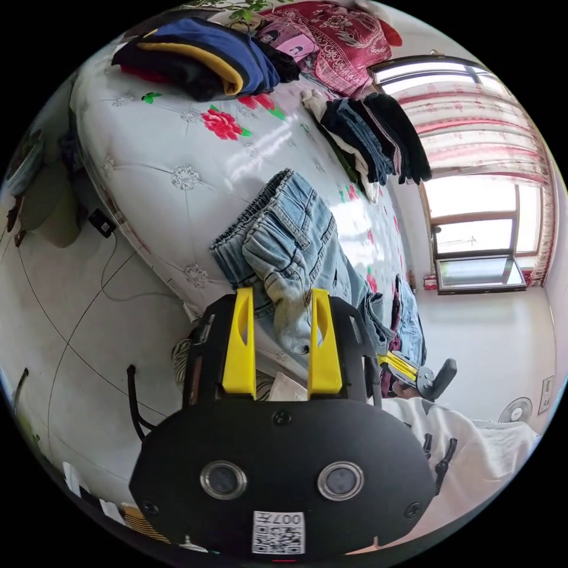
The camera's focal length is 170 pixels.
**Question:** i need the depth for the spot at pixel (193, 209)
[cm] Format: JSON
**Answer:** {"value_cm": 16.7}

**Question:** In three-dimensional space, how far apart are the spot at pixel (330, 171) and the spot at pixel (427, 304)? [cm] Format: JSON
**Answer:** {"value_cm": 266.4}

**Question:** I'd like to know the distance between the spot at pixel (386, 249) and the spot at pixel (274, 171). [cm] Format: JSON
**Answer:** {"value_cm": 91.8}

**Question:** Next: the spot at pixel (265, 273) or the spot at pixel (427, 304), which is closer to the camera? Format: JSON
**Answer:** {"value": "spot at pixel (265, 273)"}

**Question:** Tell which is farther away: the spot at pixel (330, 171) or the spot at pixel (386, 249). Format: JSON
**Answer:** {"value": "spot at pixel (386, 249)"}

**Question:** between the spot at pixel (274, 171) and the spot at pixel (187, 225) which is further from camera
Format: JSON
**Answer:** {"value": "spot at pixel (274, 171)"}

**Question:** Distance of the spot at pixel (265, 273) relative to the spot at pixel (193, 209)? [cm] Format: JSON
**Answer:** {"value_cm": 11.9}

